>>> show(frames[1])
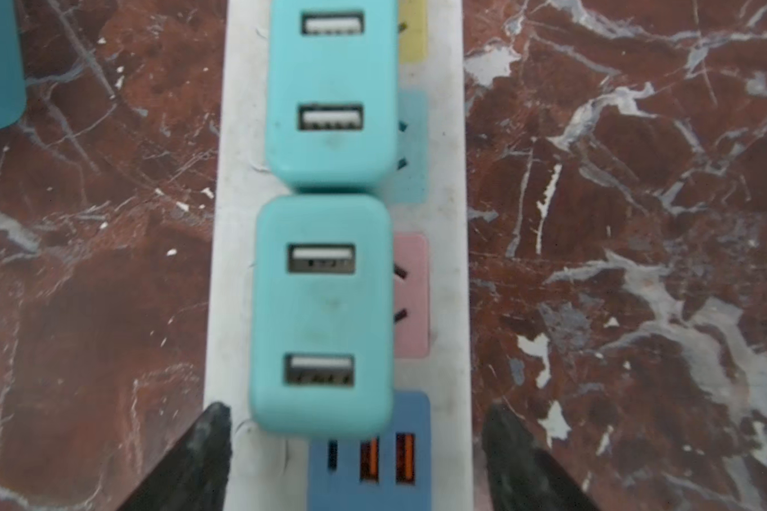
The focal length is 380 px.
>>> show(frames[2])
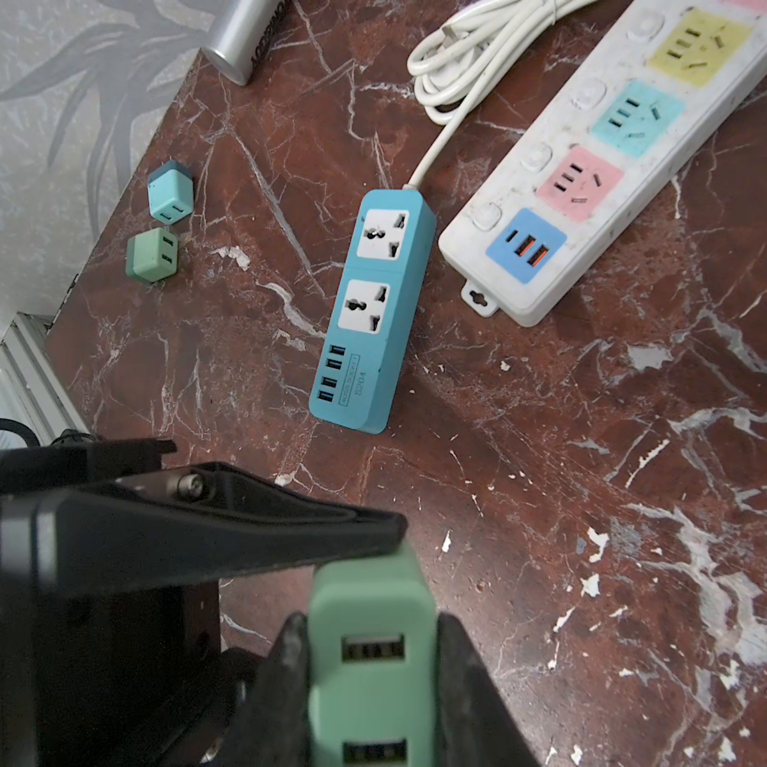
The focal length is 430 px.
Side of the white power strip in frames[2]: right.
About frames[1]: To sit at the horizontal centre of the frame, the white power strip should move right.
